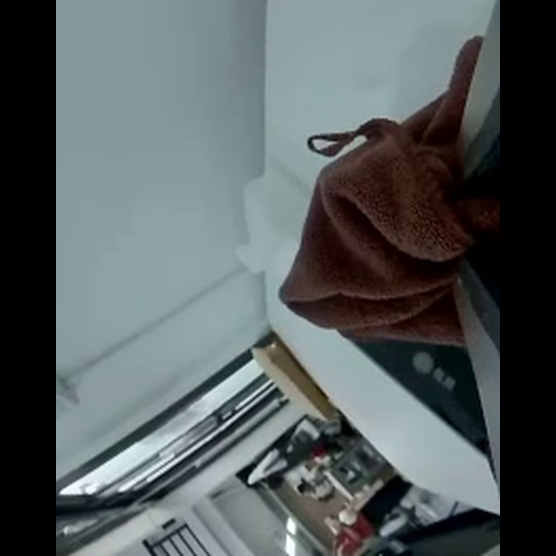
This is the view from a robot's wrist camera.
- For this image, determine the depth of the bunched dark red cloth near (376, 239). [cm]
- 10.5 centimeters
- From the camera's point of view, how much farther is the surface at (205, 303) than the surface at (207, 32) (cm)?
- 39.1 centimeters
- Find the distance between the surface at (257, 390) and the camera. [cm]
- 251.1 centimeters
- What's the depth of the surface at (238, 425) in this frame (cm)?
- 307.3 centimeters
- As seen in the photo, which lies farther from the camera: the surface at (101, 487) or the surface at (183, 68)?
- the surface at (101, 487)
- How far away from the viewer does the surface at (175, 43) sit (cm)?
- 25.9 centimeters
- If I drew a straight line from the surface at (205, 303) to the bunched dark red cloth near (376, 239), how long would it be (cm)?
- 58.8 centimeters
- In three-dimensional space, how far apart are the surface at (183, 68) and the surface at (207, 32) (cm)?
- 4.5 centimeters
